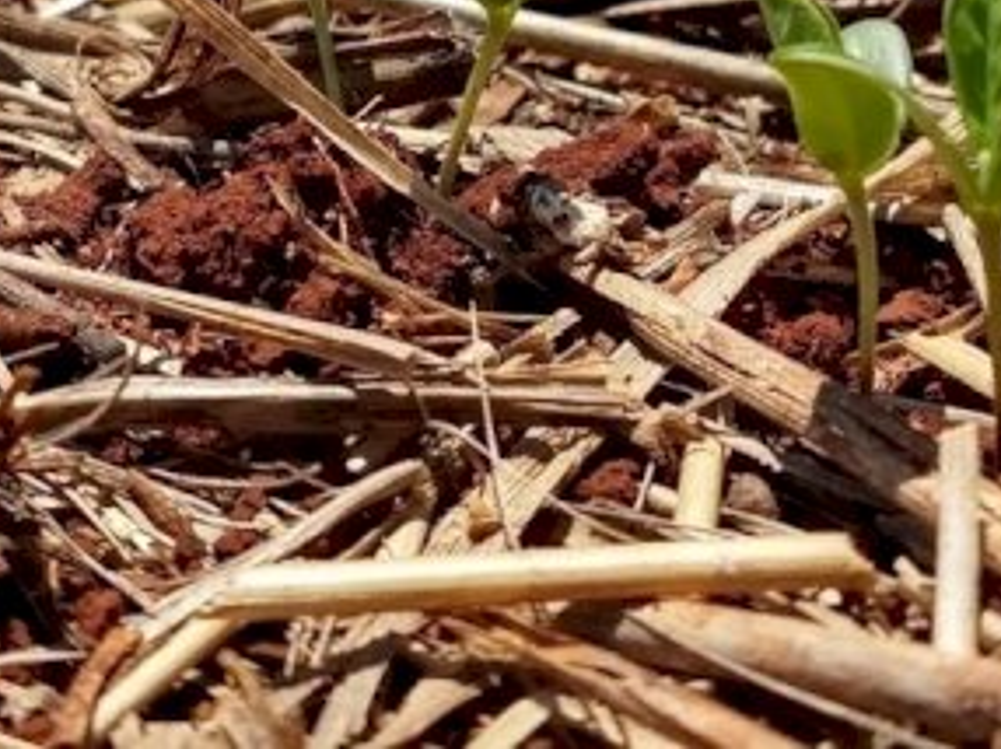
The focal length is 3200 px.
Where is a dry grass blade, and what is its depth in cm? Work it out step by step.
Pixel: (544, 579)
Endpoints: (208, 607), (866, 565)
Size in pixels = √((866 − 208)² + (607 − 565)²) = 659 px
Real size ≈ 7.4 cm
Depth = focal length × real size / size in pixels = 3200 × 7.4 / 659 = 35.9 cm
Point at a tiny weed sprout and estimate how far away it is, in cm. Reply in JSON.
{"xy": [995, 131], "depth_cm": 37.5}
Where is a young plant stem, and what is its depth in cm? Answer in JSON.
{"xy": [995, 323], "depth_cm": 37.1}
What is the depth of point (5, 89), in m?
0.494
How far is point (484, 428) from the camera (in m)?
0.395
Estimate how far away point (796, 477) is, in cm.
38.6
